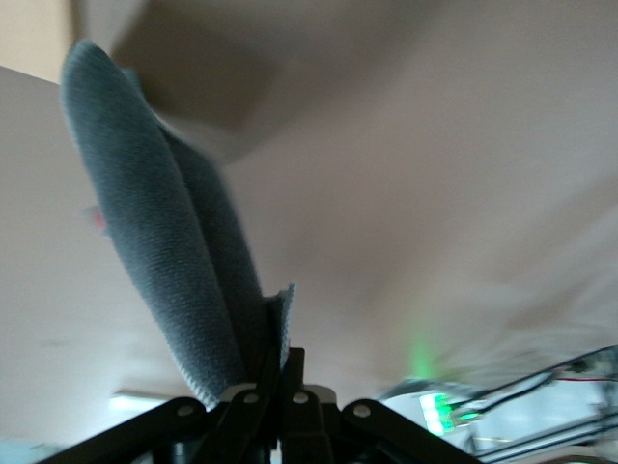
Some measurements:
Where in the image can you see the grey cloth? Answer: 163,242
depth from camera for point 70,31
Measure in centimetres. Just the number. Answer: 25.3
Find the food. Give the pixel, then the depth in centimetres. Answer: can't see any food
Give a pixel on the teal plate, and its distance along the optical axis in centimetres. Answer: not in frame
